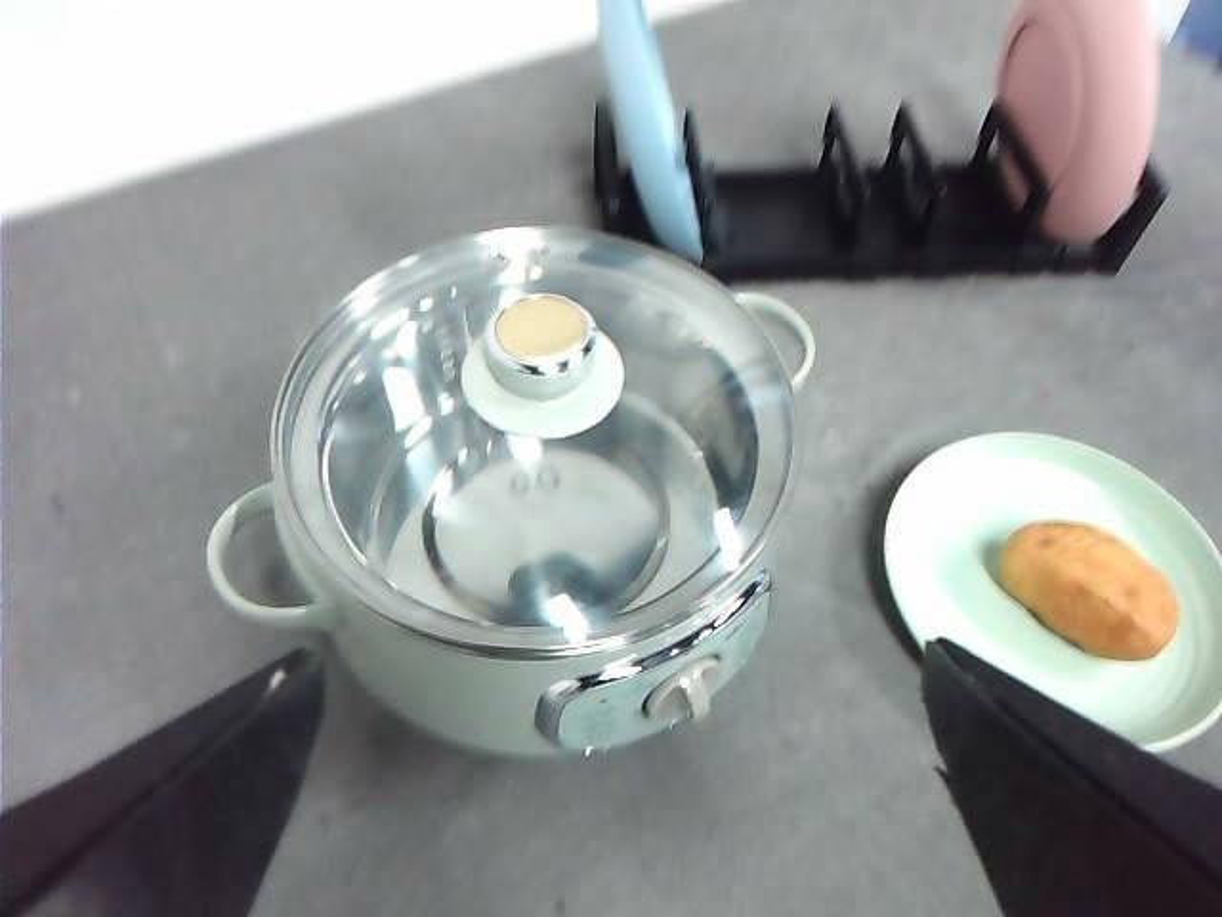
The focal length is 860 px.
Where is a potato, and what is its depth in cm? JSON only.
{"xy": [1093, 591], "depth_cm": 46.4}
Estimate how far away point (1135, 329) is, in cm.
65.9
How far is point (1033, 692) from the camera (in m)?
0.108
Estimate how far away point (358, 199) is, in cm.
70.2
